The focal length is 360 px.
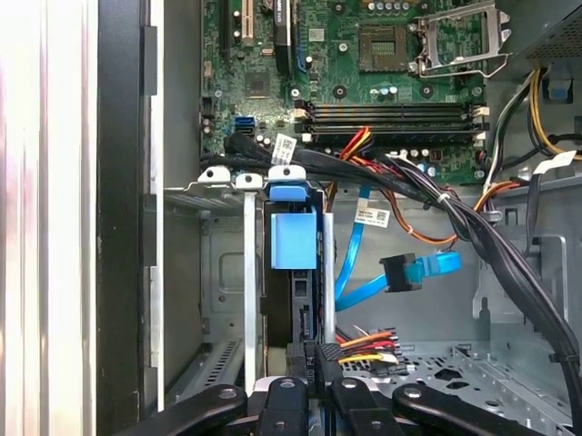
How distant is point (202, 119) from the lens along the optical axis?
12.13 inches

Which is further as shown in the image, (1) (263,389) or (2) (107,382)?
(2) (107,382)

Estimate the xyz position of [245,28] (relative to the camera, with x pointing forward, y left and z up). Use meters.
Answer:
(0.303, 0.036, 0.164)

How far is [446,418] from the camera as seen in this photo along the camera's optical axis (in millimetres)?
98

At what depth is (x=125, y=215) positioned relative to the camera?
0.505 feet

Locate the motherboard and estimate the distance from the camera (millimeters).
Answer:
(364, 54), 313 millimeters

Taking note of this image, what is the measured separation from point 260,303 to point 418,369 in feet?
0.593

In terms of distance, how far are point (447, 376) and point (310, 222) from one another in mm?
192

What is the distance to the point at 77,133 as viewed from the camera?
0.336 meters

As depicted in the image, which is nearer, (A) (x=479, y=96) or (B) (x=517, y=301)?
(B) (x=517, y=301)

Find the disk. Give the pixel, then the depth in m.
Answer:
(293, 240), 0.169 m

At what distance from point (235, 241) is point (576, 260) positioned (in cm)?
24.6

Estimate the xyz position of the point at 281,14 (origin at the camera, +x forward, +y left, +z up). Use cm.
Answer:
(24.6, 0.5, 14.2)

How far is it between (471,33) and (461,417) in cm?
32.7

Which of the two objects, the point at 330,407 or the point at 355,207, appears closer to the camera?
the point at 330,407

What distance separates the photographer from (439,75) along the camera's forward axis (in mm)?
304

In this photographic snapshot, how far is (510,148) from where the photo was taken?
31.7 cm

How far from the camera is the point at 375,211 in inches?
10.53

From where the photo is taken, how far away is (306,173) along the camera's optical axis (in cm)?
24.4
